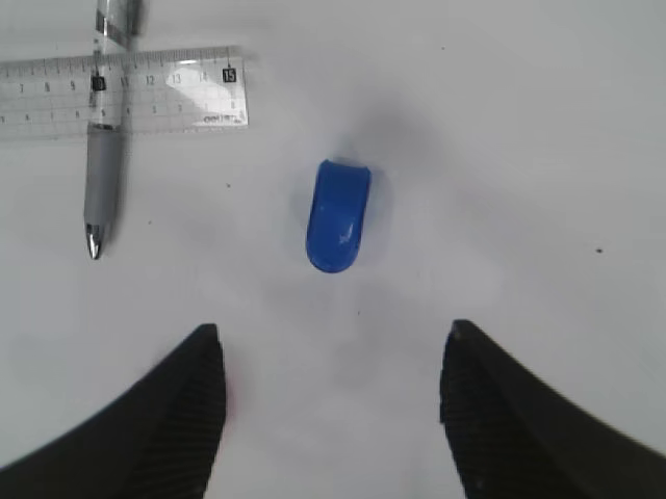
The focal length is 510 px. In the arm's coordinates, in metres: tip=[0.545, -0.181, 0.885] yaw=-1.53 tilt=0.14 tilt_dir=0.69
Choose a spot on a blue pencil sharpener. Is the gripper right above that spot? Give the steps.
Blue pencil sharpener: pixel (338, 217)
Going straight down, the gripper lands at: (341, 250)
Gap right in the picture: about -0.002 m
Gap up in the picture: about 0.010 m
Picture right, in the arm's axes = (cos(yaw), sin(yaw)) = (cos(-1.53), sin(-1.53)) = (0.041, -0.999)
Picture up, in the arm's axes = (-sin(yaw), cos(yaw)) = (0.999, 0.041)
Move = gap right * picture right + gap up * picture up = -0.002 * (0.041, -0.999) + 0.010 * (0.999, 0.041) = (0.010, 0.002) m
New position = tip + move = (0.545, -0.181) + (0.010, 0.002) = (0.555, -0.179) m
Distance to move = sqrt(0.010^2 + 0.002^2) = 0.010 m
Lined up (within 0.02 m)? 0.010 < 0.02, so yes
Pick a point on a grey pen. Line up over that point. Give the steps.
Grey pen: pixel (105, 156)
Going straight down, the gripper lands at: (341, 250)
Gap right in the picture: about -0.094 m
Gap up in the picture: about 0.026 m
Picture right, in the arm's axes = (cos(yaw), sin(yaw)) = (cos(-1.53), sin(-1.53)) = (0.041, -0.999)
Picture up, in the arm's axes = (-sin(yaw), cos(yaw)) = (0.999, 0.041)
Move = gap right * picture right + gap up * picture up = -0.094 * (0.041, -0.999) + 0.026 * (0.999, 0.041) = (0.022, 0.095) m
New position = tip + move = (0.545, -0.181) + (0.022, 0.095) = (0.567, -0.086) m
Distance to move = sqrt(0.022^2 + 0.095^2) = 0.098 m
Lined up before the move (within 0.02 m)? 0.098 >= 0.02, so no
